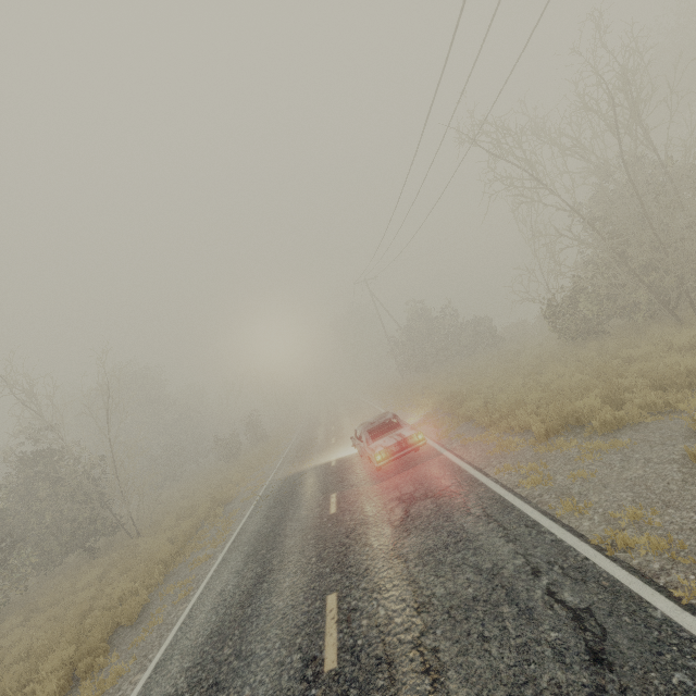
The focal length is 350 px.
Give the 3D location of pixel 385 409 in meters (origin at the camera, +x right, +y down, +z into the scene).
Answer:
(2.63, 4.30, 24.36)

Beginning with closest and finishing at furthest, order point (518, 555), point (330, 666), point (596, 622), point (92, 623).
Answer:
point (596, 622)
point (330, 666)
point (518, 555)
point (92, 623)

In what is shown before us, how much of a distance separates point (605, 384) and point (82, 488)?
896 inches

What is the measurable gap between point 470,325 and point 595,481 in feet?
82.5

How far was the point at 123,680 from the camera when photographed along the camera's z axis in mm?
6559

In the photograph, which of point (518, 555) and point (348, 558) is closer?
point (518, 555)

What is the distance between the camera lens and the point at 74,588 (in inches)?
529

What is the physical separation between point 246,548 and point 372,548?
15.7 ft

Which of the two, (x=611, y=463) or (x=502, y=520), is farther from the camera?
(x=611, y=463)

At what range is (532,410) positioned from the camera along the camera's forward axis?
10.4 m

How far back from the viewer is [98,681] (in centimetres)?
663

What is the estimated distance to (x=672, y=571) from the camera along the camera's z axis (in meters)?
3.96

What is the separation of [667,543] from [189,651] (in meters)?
7.60

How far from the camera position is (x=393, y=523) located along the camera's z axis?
24.1ft

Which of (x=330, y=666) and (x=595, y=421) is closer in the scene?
(x=330, y=666)

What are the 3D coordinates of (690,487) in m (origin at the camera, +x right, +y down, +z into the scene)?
(5.04, 2.06, 5.12)

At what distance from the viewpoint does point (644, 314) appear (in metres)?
15.2

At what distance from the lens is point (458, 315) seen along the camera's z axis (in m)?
31.9

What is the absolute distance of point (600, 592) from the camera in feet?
12.9

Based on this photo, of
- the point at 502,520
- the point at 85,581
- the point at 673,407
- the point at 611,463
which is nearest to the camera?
the point at 502,520

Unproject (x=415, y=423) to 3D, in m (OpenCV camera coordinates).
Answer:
(3.20, 3.55, 16.36)

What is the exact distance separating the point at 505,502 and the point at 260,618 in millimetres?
4846
